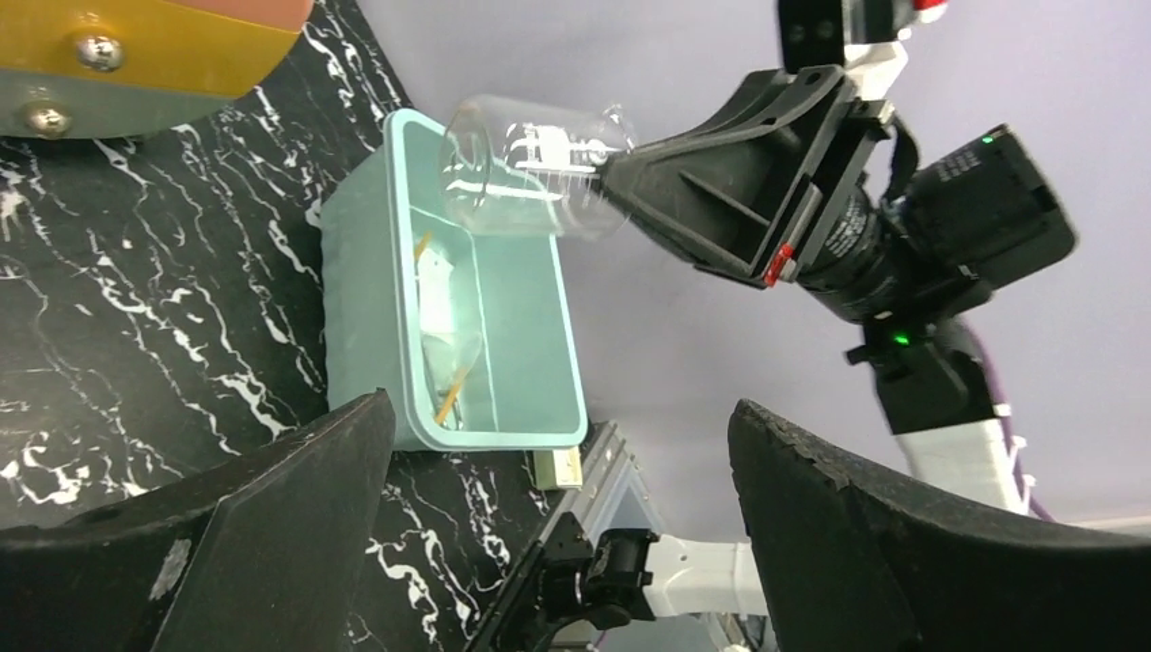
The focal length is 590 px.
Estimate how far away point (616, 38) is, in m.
0.659
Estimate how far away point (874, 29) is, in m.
0.274
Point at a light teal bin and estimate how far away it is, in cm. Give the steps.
Pixel: (521, 397)
Edge pixels: (325, 286), (561, 276)
Size in pixels = sqrt((561 - 325)**2 + (286 - 276)**2) = 236 px
Real size ~ 22.9 cm
Distance = focal length * real size / size in pixels = 590 * 22.9 / 236 = 57.2 cm
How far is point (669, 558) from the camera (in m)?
0.567
